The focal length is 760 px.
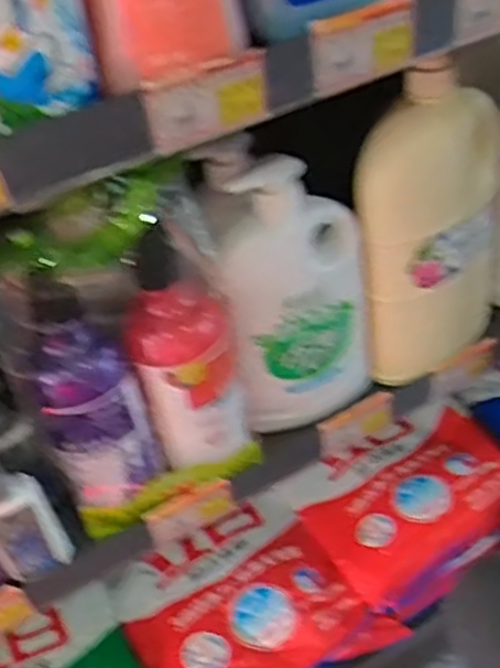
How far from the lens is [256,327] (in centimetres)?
60.8

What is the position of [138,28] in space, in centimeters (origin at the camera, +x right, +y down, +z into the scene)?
(-5.7, -15.8, 43.1)

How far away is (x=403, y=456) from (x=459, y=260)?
1.144ft

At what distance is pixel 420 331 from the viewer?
2.230ft

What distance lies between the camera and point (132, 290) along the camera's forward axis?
55.8cm

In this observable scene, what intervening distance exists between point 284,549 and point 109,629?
0.223 m

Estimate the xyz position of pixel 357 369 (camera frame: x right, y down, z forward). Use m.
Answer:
(0.099, 0.034, 0.694)

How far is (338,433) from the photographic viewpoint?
66.7 centimetres

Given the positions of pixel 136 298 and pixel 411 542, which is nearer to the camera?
pixel 136 298

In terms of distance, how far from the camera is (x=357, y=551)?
2.856 ft

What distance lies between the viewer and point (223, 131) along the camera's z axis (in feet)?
1.549

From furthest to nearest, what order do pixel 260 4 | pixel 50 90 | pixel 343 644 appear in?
pixel 343 644, pixel 260 4, pixel 50 90

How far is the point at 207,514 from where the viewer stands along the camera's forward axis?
634 mm

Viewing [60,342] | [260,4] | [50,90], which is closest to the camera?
[50,90]

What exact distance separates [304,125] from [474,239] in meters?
0.181

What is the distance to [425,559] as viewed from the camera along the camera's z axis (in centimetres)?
83.5

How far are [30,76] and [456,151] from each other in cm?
34.8

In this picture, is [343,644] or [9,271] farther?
[343,644]

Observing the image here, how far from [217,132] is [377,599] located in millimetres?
580

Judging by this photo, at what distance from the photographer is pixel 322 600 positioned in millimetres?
849

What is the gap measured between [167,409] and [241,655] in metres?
0.380

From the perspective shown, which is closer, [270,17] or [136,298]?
[270,17]

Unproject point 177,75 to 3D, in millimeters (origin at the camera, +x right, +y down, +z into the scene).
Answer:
(-37, -136, 435)
